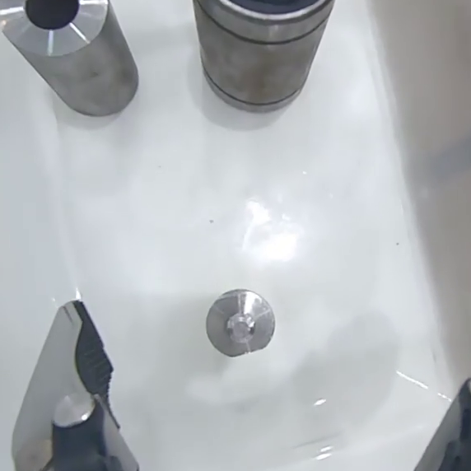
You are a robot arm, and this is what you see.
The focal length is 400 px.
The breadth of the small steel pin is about 0.025 meters.
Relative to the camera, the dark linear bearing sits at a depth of 0.121 meters.
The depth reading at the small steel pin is 0.141 meters.
